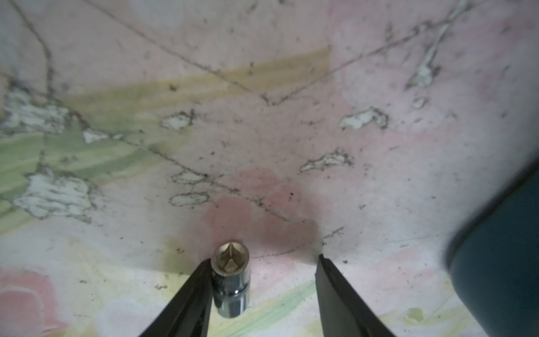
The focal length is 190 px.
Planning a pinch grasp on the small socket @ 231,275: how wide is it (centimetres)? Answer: 1.7 centimetres
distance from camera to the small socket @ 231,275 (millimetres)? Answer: 82 millimetres
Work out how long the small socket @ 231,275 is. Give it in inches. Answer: 1.4 inches
